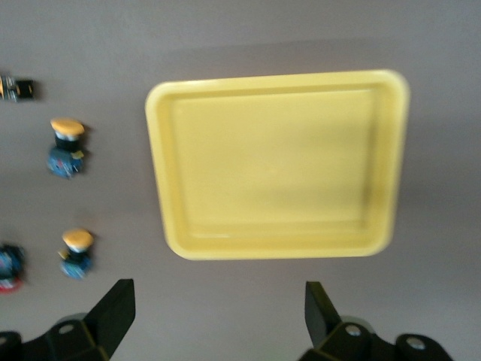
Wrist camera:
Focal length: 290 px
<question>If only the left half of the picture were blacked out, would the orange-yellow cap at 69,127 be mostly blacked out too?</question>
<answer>yes</answer>
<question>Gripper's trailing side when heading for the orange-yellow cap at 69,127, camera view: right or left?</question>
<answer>right</answer>
